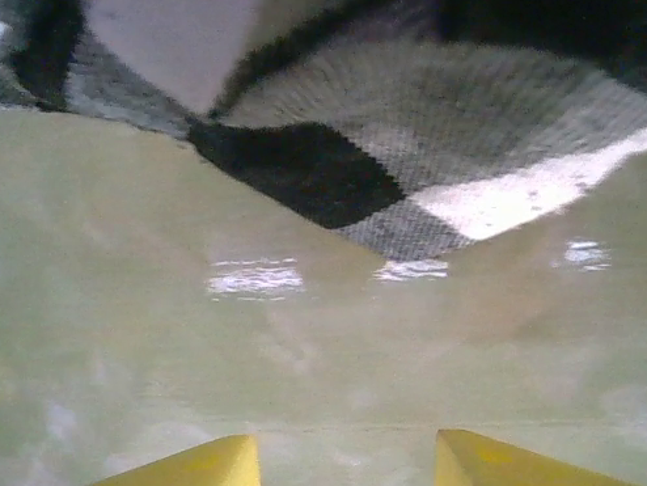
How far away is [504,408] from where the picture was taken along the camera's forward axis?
11.5cm

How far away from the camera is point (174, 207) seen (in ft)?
0.363

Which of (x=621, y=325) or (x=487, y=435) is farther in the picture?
(x=487, y=435)

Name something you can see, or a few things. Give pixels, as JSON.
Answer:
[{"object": "shirt", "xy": [439, 138]}]

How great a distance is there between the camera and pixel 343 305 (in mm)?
112

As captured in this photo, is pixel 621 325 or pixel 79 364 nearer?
pixel 621 325

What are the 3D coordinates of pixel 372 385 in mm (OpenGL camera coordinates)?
(12, -34, -120)

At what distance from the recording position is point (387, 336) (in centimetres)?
11.3

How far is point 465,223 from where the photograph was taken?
81 mm

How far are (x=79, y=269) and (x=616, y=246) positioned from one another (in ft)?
0.387

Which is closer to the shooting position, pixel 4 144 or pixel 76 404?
pixel 4 144

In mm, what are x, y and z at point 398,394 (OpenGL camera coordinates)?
(18, -36, -120)

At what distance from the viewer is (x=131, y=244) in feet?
0.386

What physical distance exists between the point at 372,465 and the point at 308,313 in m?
0.049

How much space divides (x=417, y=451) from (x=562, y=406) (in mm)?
37

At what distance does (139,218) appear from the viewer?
0.114 meters

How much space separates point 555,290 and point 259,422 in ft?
0.268

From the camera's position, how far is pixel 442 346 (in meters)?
0.111
